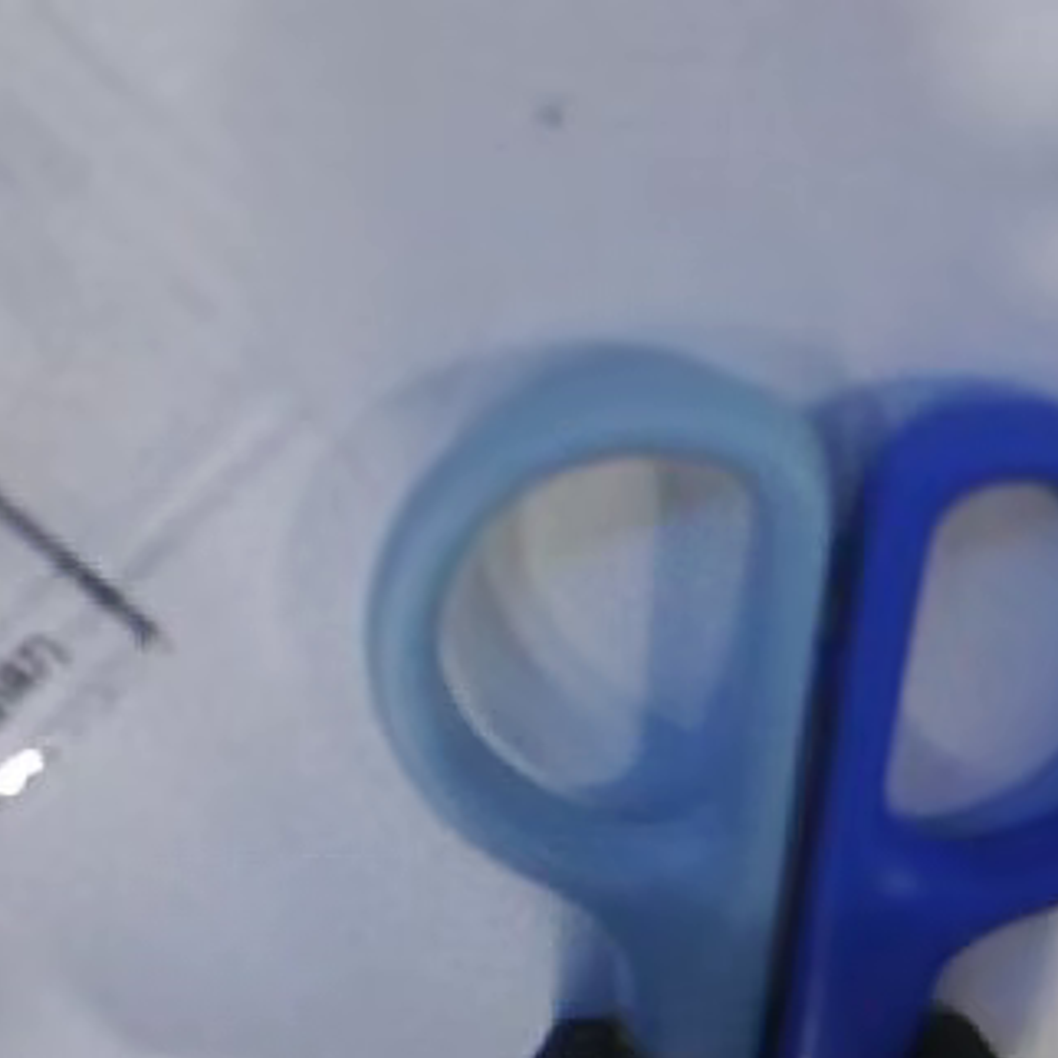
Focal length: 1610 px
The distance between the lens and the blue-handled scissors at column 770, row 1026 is 11 cm.
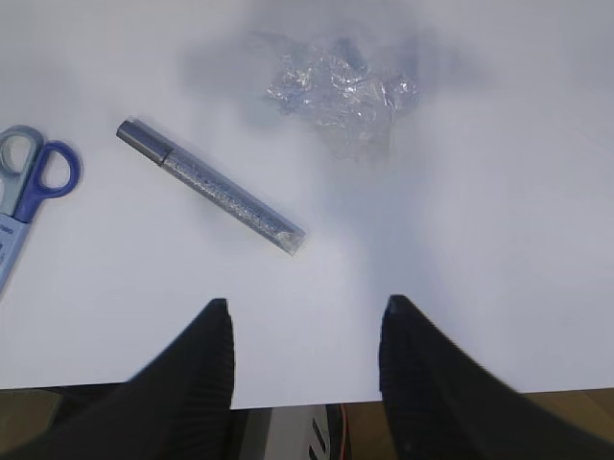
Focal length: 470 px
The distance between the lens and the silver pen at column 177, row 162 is 29 cm.
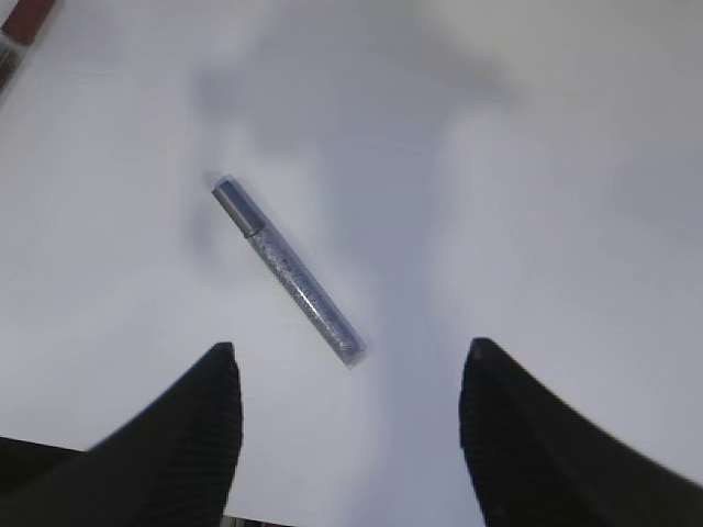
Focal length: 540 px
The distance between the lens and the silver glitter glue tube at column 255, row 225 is 30 cm.
